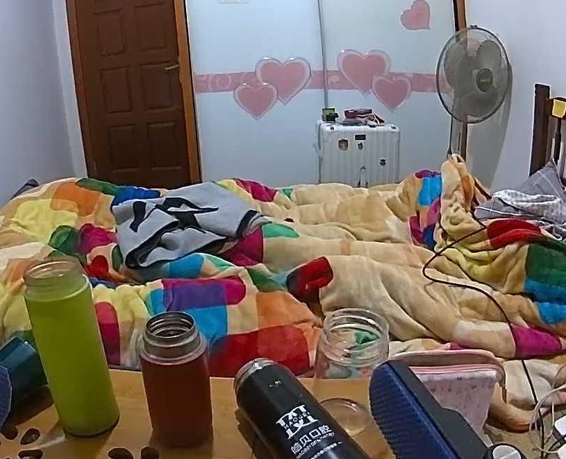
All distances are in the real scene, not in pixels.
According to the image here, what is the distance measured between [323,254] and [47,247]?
0.609 meters

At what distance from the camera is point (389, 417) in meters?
0.103

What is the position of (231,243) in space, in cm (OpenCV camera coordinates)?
(-11.1, 3.1, 92.7)

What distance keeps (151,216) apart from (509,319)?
800 millimetres

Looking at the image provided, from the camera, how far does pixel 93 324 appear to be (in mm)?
353

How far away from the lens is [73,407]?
1.152 ft

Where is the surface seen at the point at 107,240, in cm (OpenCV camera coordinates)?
(-45.9, 2.9, 106.3)

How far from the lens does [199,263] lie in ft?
2.747

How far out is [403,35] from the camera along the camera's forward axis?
209.4 cm

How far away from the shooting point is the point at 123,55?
2601 millimetres

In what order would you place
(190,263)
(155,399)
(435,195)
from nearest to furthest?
(155,399), (190,263), (435,195)

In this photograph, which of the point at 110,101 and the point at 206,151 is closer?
the point at 206,151

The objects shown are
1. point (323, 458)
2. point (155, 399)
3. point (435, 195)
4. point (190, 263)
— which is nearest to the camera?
point (323, 458)

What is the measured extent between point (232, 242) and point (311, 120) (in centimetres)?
149.3

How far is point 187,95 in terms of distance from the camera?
2167mm

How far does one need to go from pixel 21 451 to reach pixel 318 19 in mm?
2236

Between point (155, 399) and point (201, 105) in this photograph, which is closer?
point (155, 399)

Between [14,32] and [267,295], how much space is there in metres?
2.321

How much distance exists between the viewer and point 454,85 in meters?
1.670

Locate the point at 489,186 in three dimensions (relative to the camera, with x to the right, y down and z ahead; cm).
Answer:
(108.5, -22.6, 204.8)

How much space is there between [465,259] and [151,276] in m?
0.663

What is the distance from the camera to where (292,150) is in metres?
2.318

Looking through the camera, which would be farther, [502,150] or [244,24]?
[244,24]
